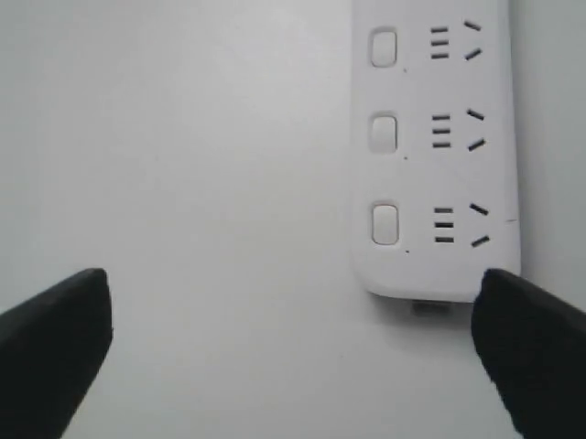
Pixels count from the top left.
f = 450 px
gripper aperture needed for the switch at [385, 215]? In cm, please.
Answer:
Looks like 1.1 cm.
I'd like the distance from the camera to the switch at [385, 215]. In cm, please.
Answer:
20.5 cm or so.
I'm curious how long the switch at [385, 215] is. In cm, please.
Answer:
Roughly 1.8 cm at its longest.
If I'm looking through this camera, how far away is the power strip at [436, 194]? In cm, please.
Answer:
Its depth is about 20.0 cm.
